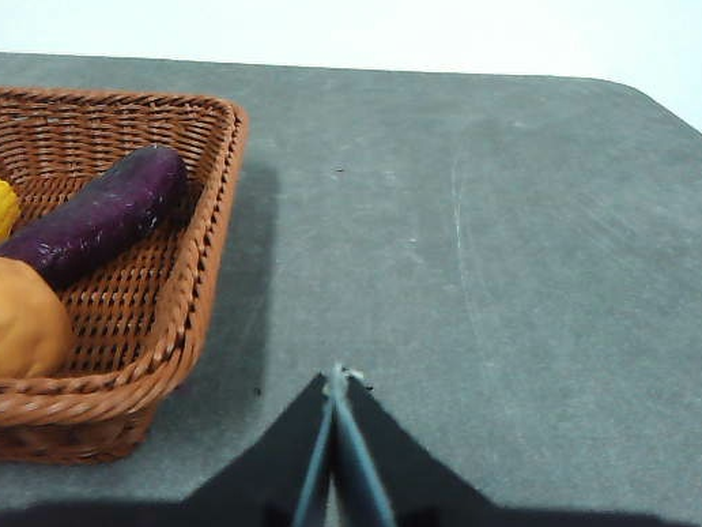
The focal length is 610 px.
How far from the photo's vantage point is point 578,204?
472 millimetres

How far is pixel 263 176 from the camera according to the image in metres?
0.470

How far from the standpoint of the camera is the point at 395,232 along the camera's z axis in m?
0.419

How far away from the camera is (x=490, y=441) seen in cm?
27.6

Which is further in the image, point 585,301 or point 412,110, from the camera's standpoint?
point 412,110

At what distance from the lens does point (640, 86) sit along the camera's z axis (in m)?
0.748

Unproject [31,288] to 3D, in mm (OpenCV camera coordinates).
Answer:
(-123, 9, 236)

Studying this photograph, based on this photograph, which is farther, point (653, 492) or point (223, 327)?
point (223, 327)

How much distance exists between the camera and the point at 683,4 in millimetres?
694

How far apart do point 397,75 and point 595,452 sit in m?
0.535

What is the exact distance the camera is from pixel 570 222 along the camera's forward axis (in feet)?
1.472

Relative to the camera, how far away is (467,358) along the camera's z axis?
0.320 metres

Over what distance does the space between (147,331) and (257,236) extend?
0.117 m

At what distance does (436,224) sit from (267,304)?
14.8cm

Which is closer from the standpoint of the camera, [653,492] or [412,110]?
[653,492]

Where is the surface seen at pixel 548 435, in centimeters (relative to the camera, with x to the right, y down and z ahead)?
(9.0, 7.8, 28.2)

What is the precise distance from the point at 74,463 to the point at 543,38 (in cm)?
65.6

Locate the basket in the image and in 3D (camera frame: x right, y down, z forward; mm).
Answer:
(202, 285), at (-61, 9, 250)
